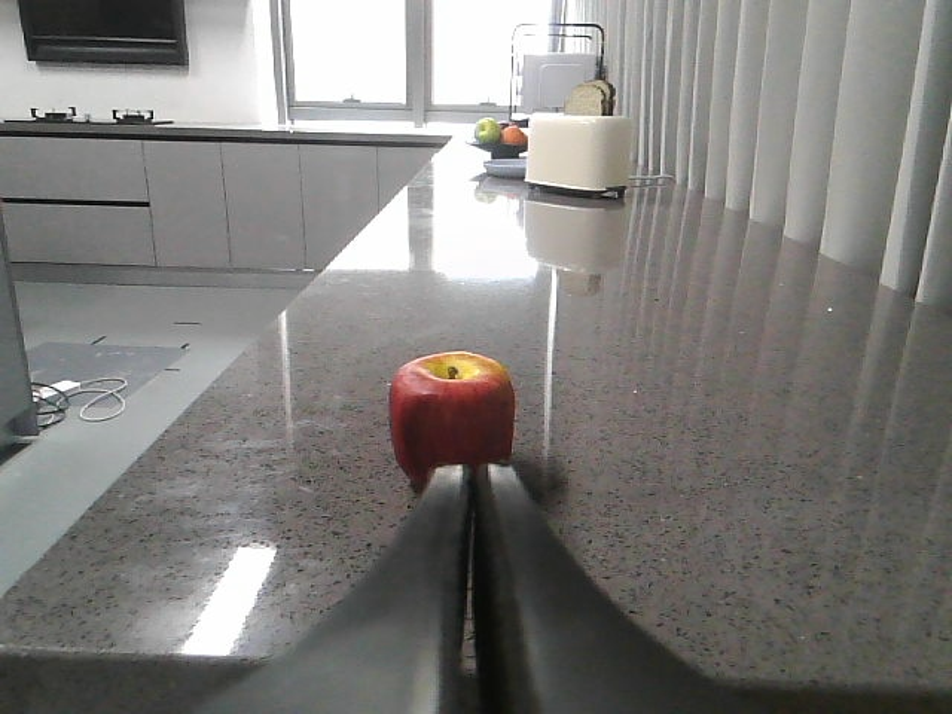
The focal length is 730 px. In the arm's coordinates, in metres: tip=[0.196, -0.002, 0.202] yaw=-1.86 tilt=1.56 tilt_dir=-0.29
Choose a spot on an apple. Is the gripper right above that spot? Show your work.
Apple: at (451, 414)
Going straight down, the gripper lands: below the picture
Error right in the picture ≈ -0.008 m
Error up in the picture ≈ 0.237 m
Picture right, in the arm's axes = (cos(yaw), sin(yaw)) = (cos(-1.86), sin(-1.86)) = (-0.285, -0.958)
Picture up, in the arm's axes = (-sin(yaw), cos(yaw)) = (0.958, -0.285)
Move = error right * picture right + error up * picture up = -0.008 * (-0.285, -0.958) + 0.237 * (0.958, -0.285) = (0.229, -0.060) m
Goal = tip + move = (0.196, -0.002) + (0.229, -0.060) = (0.425, -0.062) m
Length of the move = sqrt(0.229^2 + (-0.060)^2) = 0.237 m
Lined up (within 0.02 m)? 0.237 >= 0.02, so no
